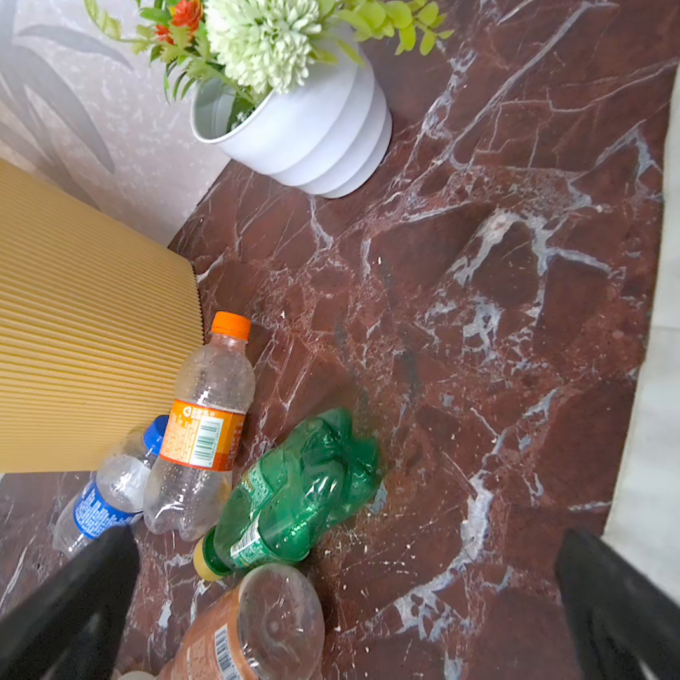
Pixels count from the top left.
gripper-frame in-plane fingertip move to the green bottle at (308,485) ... left by 1.6 centimeters; down by 10.2 centimeters
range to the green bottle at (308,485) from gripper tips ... 14.9 centimeters
